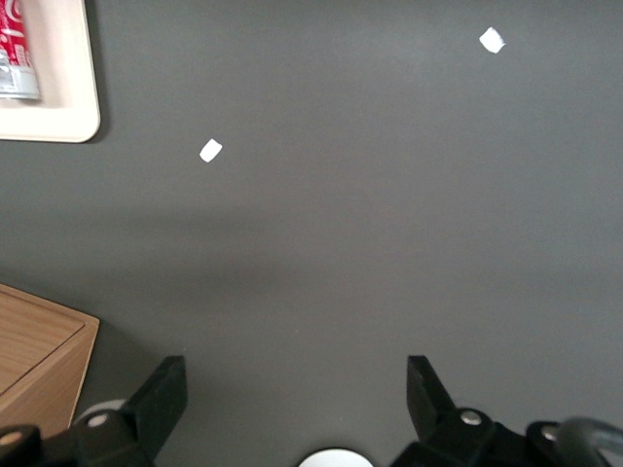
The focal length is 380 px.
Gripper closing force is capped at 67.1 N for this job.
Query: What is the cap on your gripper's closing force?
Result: 67.1 N
Query: Estimate depth: point x=358, y=140.
Result: 0.488 m
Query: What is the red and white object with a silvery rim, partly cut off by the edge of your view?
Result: It looks like a can lying on its side.
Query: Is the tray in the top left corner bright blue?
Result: No, the tray in the top left corner is a pale cream colour.
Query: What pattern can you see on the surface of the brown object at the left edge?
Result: Wood grain
